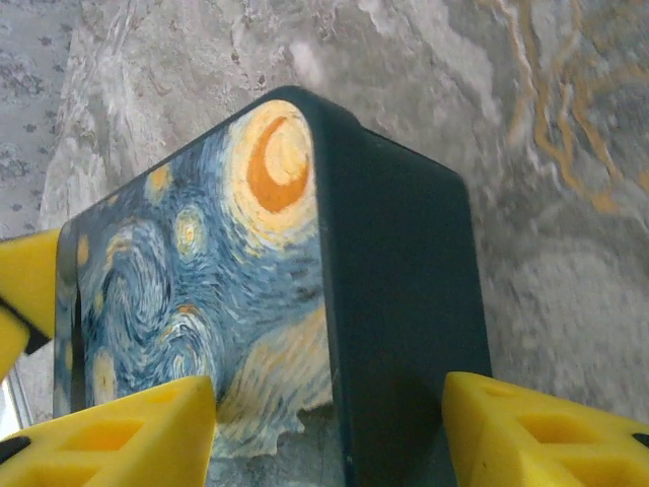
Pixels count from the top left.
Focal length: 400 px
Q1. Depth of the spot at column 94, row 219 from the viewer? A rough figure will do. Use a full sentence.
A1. Seen from the camera, the spot at column 94, row 219 lies at a depth of 16 centimetres.

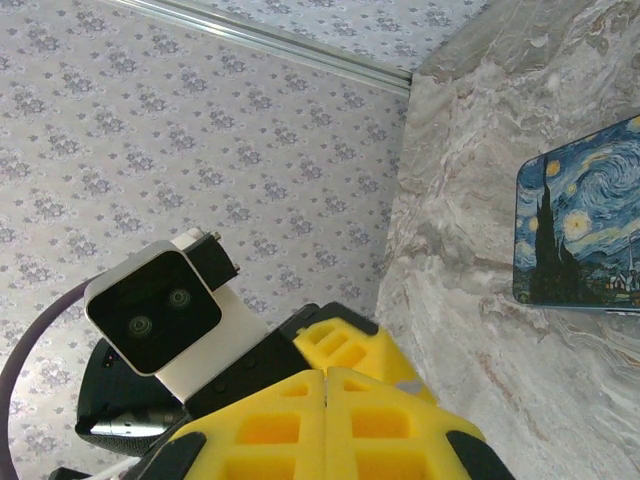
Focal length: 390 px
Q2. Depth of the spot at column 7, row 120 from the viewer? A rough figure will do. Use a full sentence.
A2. Seen from the camera, the spot at column 7, row 120 lies at a depth of 65 centimetres.

